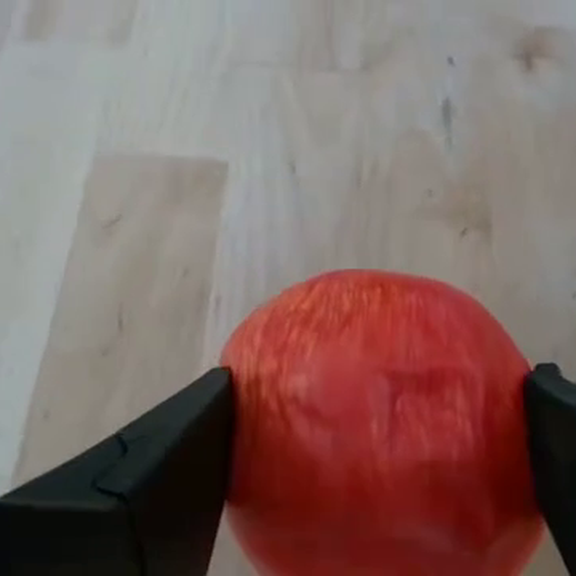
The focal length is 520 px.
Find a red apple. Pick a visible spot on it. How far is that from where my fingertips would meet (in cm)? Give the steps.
Where the fingertips would meet: pixel (370, 383), depth: about 11.0 cm
Red apple: pixel (380, 488), depth: about 8.6 cm
Forward = object depth - fingertip depth = 8.6 - 11.0 = -2.4 cm
Right of the fingertips: about -0.1 cm
Down from the fingertips: about 1.3 cm
Total distance = sqrt(forward^2 + right^2 + down^2) = sqrt((-2.4)^2 + (-0.1)^2 + 1.3^2) = 2.7 cm
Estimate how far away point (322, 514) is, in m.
0.087
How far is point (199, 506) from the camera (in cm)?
8.1
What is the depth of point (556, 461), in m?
0.085
